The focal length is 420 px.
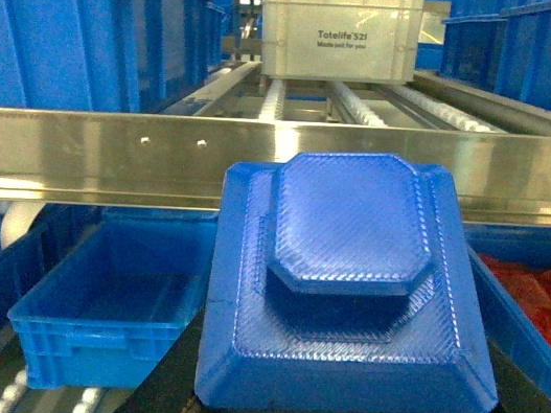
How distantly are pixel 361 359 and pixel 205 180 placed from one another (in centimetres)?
39.8

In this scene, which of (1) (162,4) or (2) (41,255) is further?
(2) (41,255)

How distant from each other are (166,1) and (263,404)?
0.589 meters

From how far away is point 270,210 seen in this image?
0.222ft

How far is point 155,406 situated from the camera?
0.202 feet

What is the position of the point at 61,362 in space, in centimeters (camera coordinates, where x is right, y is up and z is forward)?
(-37.9, -27.7, 76.3)

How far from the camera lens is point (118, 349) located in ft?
2.441

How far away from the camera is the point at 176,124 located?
1.378 ft

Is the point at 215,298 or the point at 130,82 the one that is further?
the point at 130,82

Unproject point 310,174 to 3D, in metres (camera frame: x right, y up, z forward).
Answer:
(0.006, 0.005, 0.071)

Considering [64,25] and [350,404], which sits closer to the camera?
[350,404]

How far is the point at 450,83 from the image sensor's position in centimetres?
91.5

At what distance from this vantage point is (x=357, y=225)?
6.4 cm

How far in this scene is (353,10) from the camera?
980mm

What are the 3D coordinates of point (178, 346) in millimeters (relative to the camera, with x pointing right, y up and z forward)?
(-17, -25, 74)

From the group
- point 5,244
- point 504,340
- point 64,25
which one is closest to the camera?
point 64,25

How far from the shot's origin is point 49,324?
2.383ft

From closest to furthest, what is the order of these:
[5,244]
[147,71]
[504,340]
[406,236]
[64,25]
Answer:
[406,236] → [64,25] → [147,71] → [504,340] → [5,244]

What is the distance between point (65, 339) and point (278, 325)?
0.791 meters

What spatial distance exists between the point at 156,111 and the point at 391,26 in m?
0.699

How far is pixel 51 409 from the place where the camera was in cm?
77.2

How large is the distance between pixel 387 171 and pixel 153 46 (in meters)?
0.499

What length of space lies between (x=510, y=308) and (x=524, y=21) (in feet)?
1.744
